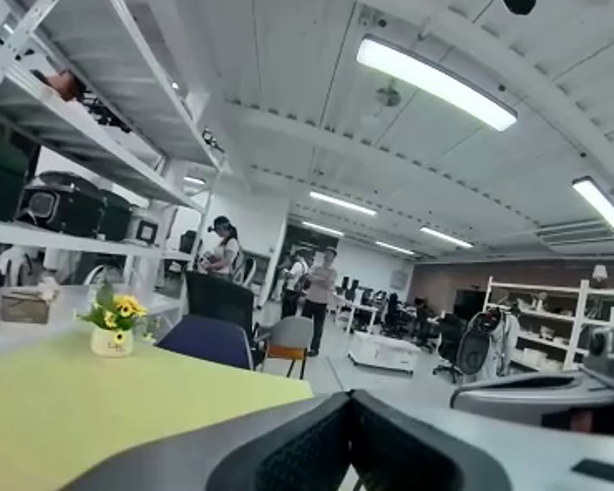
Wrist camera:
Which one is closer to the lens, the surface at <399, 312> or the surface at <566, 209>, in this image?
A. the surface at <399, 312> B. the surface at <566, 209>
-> B. the surface at <566, 209>
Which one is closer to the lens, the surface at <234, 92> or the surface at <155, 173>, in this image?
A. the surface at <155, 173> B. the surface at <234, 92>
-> A. the surface at <155, 173>
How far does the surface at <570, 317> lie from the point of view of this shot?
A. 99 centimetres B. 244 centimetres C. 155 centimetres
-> B. 244 centimetres
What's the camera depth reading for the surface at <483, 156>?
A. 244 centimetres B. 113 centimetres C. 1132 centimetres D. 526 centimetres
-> A. 244 centimetres
